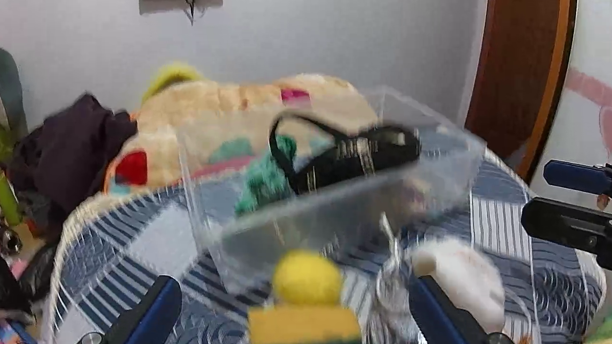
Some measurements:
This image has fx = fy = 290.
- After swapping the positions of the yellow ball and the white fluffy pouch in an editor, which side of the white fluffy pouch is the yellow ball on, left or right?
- Right.
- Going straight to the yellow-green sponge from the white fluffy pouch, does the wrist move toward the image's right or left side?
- Left.
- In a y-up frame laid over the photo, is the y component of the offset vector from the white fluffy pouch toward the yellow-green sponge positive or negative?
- Negative.
